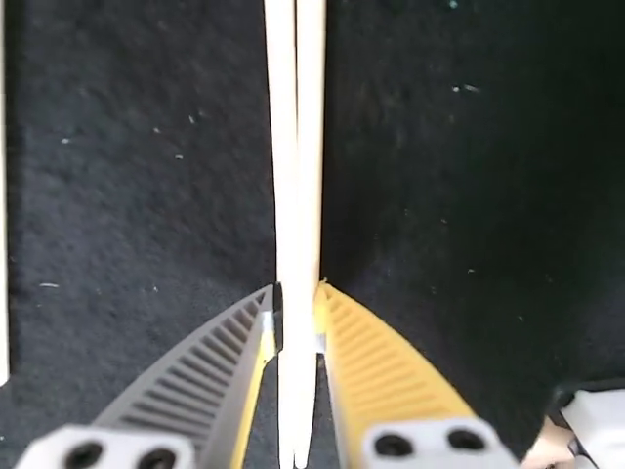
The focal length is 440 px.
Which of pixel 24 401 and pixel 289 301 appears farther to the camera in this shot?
pixel 24 401

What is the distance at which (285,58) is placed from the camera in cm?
9.7

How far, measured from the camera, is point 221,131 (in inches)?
4.13

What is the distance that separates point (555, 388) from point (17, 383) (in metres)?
0.166

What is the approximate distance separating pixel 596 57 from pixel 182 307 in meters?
0.118

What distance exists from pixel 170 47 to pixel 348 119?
4.2 centimetres

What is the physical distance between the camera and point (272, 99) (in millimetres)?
101

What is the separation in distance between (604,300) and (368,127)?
0.268 ft

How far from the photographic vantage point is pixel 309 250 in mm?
115

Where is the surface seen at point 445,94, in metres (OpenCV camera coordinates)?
(0.032, -0.030, 0.100)

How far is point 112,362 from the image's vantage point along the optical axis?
13.5 centimetres

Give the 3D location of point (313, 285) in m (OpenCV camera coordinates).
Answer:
(0.003, 0.015, 0.119)

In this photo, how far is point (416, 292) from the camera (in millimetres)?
122

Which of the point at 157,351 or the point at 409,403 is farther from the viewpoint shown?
the point at 157,351

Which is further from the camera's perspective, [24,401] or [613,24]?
[24,401]

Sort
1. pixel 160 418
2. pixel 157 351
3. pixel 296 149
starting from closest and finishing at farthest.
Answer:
pixel 160 418
pixel 296 149
pixel 157 351

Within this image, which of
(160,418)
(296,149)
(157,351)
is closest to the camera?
(160,418)

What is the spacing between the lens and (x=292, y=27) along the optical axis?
9.5cm

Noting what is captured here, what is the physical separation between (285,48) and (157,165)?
0.041 m

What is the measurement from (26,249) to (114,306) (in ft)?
0.089

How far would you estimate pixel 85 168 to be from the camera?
0.360ft

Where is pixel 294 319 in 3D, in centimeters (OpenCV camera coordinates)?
(-0.2, 2.5, 12.2)

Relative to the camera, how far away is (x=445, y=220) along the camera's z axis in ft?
0.370
